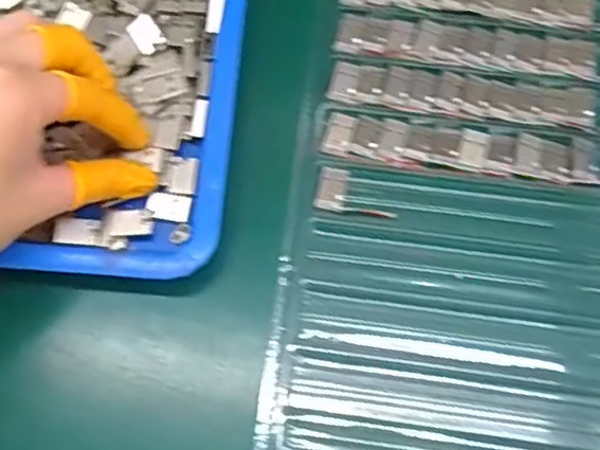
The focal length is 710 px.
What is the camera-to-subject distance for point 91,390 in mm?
307

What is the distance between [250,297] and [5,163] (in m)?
0.121

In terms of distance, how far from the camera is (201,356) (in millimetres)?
311

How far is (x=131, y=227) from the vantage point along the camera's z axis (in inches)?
12.21

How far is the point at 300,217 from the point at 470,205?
0.076 m

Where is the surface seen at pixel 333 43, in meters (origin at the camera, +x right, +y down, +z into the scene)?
(0.017, -0.089, 0.343)

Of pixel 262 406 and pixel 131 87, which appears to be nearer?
pixel 262 406

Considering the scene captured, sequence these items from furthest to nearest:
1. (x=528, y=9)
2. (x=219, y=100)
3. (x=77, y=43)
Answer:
(x=528, y=9) > (x=219, y=100) > (x=77, y=43)

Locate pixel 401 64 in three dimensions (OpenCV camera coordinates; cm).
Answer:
(4.9, -7.8, 34.1)

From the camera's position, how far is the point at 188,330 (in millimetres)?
318

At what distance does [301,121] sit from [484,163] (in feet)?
0.287

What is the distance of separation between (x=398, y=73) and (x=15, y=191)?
18.3 centimetres

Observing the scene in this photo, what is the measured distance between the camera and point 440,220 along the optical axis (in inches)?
12.51

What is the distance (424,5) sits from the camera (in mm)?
350

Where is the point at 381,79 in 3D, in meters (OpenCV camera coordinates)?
(0.039, -0.070, 0.337)

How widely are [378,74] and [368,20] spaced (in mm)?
31

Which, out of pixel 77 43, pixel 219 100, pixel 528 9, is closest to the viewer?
pixel 77 43

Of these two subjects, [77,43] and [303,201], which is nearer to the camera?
[77,43]

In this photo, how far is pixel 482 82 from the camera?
0.339 meters

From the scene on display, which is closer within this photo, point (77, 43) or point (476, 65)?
point (77, 43)

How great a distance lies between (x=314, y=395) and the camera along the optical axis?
0.299m

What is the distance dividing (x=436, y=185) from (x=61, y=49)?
0.562 ft

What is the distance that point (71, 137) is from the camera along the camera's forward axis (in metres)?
0.327
